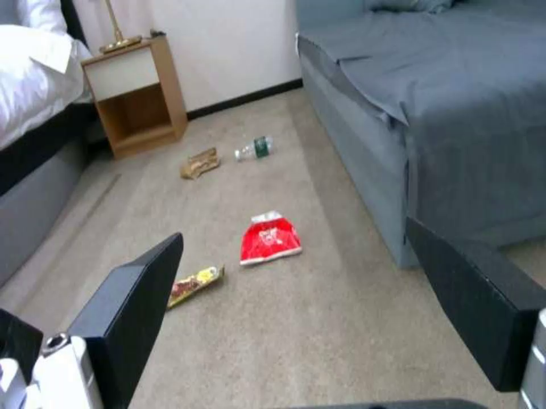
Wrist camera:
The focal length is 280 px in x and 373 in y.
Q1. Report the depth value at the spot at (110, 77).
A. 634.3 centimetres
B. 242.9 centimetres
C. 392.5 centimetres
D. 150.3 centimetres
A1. D

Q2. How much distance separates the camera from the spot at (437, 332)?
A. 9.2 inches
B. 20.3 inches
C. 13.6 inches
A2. B

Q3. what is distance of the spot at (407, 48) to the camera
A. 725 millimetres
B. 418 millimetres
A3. A

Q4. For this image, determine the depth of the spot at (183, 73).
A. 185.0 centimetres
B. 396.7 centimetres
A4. A

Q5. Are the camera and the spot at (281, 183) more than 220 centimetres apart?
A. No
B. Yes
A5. A

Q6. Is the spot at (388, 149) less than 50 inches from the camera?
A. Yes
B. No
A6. A

